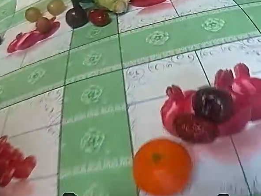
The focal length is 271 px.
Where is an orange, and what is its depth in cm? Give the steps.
Pixel: (162, 167)
Edge pixels: (133, 167), (192, 167)
Apparent span = 192 - 133 = 59 px
Real span ≈ 3.4 cm
Distance = focal length × real span / apparent span = 271 × 3.4 / 59 = 15.6 cm
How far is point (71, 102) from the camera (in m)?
0.234
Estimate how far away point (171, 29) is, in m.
0.259
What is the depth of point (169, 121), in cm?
19.5
